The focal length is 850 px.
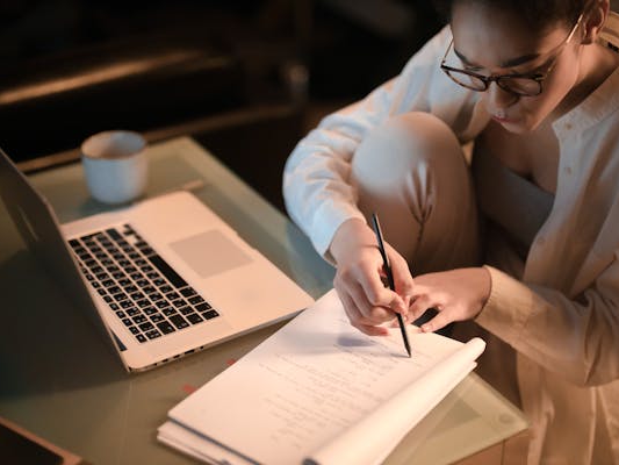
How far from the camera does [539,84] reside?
3.17 ft

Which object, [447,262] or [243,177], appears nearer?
[447,262]

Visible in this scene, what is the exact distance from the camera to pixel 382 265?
1.04m

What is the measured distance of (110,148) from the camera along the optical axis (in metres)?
1.38

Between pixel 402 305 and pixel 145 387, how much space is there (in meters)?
0.31

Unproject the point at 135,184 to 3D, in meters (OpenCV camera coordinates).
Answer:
(-0.28, -0.08, 1.34)

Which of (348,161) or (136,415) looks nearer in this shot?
(136,415)

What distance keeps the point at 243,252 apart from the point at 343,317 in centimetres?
23

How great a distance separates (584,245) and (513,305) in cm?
16

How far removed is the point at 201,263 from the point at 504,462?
494 millimetres

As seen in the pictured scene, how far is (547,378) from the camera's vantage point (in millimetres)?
1234

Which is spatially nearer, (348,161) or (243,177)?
(348,161)

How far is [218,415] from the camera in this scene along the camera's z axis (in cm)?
90

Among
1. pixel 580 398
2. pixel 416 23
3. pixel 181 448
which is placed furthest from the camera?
pixel 416 23

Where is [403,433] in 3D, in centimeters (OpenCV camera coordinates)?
(10, 21, 89)

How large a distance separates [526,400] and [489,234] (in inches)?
11.7

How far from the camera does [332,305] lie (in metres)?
1.07

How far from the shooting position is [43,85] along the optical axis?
1653 mm

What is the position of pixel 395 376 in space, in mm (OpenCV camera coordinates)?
(95, 159, 936)

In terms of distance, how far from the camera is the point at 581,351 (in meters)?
1.10

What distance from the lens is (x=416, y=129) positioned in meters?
1.21

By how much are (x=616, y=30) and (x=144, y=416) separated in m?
0.76

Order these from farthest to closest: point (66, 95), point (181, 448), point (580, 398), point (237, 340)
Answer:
point (66, 95)
point (580, 398)
point (237, 340)
point (181, 448)
